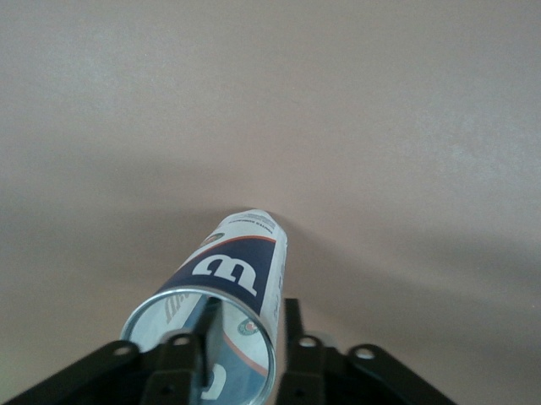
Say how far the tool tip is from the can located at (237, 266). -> 3 cm.
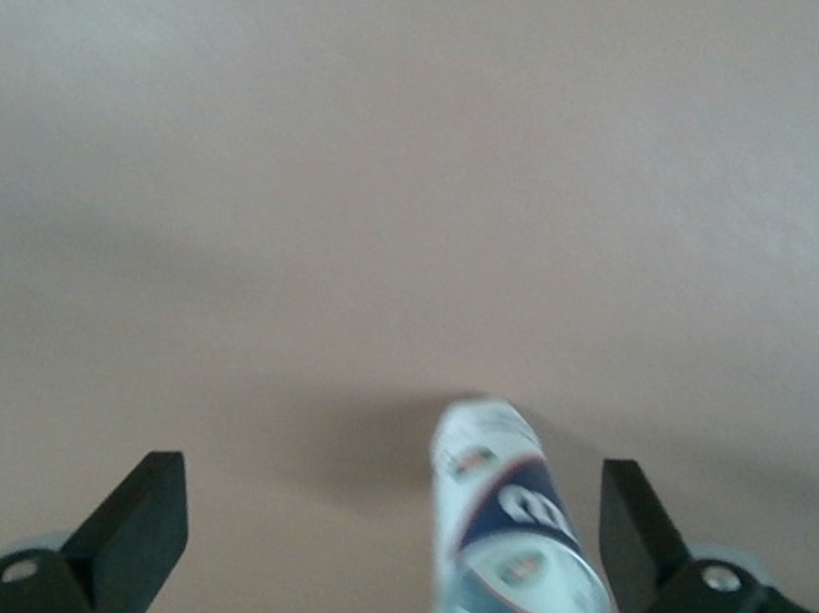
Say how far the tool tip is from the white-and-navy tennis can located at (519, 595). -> 18 cm.
